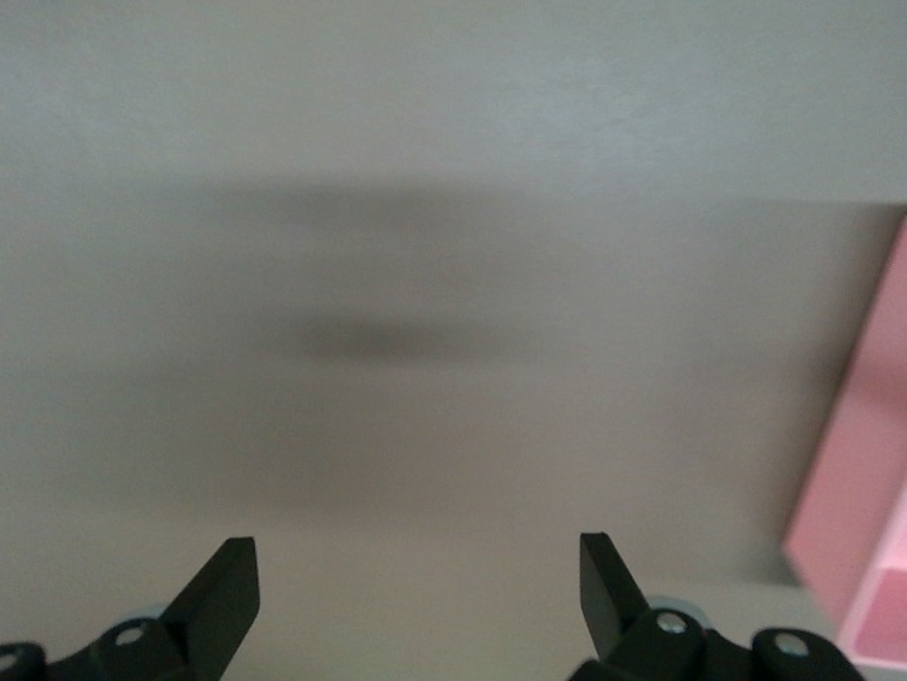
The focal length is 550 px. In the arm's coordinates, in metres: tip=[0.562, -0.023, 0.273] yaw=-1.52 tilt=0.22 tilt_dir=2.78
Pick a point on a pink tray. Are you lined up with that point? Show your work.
Pink tray: pixel (845, 545)
Where the gripper would land: (469, 309)
Offset right in the picture ≈ 0.276 m
Offset up in the picture ≈ -0.160 m
Picture right, in the arm's axes = (cos(yaw), sin(yaw)) = (cos(-1.52), sin(-1.52)) = (0.051, -0.999)
Picture up, in the arm's axes = (-sin(yaw), cos(yaw)) = (0.999, 0.051)
Move = offset right · picture right + offset up · picture up = 0.276 · (0.051, -0.999) + (-0.160) · (0.999, 0.051) = (-0.146, -0.284) m
Goal = tip + move = (0.562, -0.023) + (-0.146, -0.284) = (0.416, -0.307) m
Distance to move = √((-0.146)² + (-0.284)²) = 0.319 m
Lined up (within 0.02 m)? 0.319 ≥ 0.02, so no
